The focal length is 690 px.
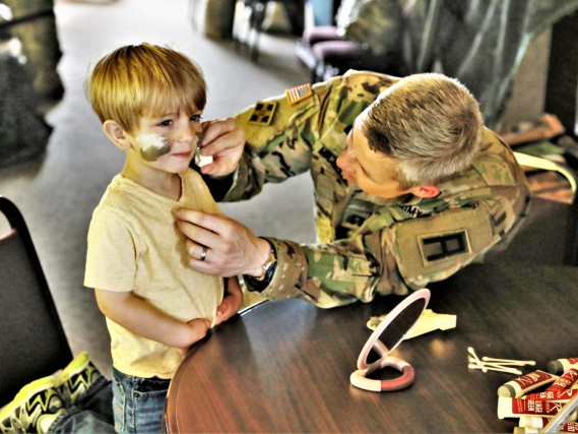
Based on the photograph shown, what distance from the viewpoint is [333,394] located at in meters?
1.09

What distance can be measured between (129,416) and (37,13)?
315cm

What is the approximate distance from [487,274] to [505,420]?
0.40 metres

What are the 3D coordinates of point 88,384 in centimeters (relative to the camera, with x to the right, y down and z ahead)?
(-45, 38, 155)

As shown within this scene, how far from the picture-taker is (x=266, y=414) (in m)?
1.05

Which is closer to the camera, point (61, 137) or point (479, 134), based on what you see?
point (479, 134)

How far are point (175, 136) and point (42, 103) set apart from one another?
319 cm

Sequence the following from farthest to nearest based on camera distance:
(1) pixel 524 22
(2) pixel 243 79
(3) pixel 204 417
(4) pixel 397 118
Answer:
(2) pixel 243 79 → (1) pixel 524 22 → (4) pixel 397 118 → (3) pixel 204 417

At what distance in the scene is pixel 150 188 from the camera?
1164 millimetres

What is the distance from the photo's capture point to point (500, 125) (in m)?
3.22

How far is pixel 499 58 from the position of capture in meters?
3.06

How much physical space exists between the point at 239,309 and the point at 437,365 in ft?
1.25

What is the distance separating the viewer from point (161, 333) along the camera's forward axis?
46.6 inches

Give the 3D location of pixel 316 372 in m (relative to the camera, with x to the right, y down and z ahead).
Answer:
(0.04, 0.25, 1.13)

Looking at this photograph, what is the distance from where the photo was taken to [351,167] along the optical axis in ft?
4.45

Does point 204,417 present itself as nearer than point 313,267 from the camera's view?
Yes

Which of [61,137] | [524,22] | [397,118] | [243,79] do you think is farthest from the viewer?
[243,79]

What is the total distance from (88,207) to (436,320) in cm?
230

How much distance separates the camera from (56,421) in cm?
144

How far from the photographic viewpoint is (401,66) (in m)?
3.25

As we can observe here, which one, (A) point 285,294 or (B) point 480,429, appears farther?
(A) point 285,294

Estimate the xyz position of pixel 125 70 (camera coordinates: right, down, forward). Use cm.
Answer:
(-25, -22, 106)

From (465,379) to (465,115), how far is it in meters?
0.47
